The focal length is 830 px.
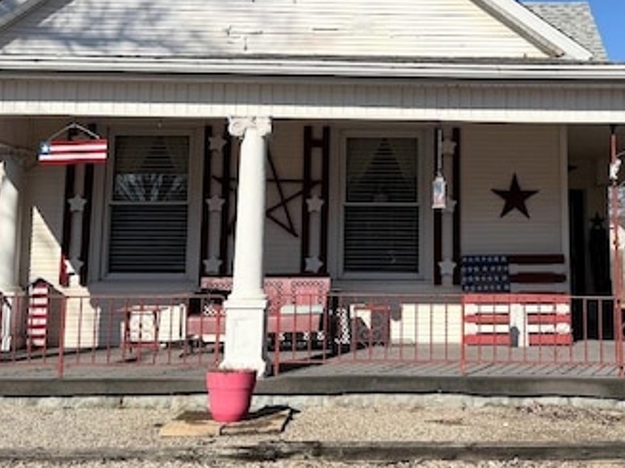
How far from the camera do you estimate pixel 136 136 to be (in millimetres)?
12160

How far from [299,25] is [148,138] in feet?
8.88

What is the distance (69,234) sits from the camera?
1225 cm

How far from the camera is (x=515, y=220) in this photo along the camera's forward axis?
11408 mm

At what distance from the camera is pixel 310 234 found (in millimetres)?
11658

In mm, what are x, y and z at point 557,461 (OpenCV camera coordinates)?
(2023, 1872, 6877)

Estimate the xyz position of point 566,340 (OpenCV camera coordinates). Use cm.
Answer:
(341, 144, 1099)

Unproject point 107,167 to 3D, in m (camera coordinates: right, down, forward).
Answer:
(-2.90, -0.98, 12.26)

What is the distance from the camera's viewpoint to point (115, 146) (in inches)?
481

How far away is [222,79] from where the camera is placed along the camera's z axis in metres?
9.29

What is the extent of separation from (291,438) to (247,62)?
4031 millimetres

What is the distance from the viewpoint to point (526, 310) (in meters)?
11.1

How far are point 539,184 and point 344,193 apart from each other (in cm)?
275

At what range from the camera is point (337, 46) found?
38.9 feet

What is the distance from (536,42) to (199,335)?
612cm

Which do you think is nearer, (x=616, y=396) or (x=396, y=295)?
(x=616, y=396)

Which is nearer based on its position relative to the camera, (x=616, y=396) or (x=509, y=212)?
(x=616, y=396)

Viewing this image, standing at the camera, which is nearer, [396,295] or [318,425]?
[318,425]

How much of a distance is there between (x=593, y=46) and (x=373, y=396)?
7536mm

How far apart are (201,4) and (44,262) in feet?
14.2

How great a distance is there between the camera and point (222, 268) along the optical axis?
1184 cm
